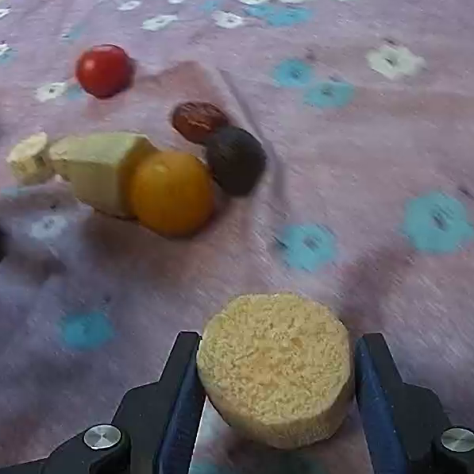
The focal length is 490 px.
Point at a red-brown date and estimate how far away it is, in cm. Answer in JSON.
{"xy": [198, 119], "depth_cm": 20.9}
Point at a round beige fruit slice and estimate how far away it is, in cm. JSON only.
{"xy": [275, 367], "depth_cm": 10.4}
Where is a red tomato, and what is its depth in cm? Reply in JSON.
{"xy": [102, 69], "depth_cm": 25.6}
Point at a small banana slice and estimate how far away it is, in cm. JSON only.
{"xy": [29, 159], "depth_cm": 22.5}
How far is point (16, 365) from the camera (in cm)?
16.2
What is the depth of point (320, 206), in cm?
17.9
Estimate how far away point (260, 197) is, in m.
0.187
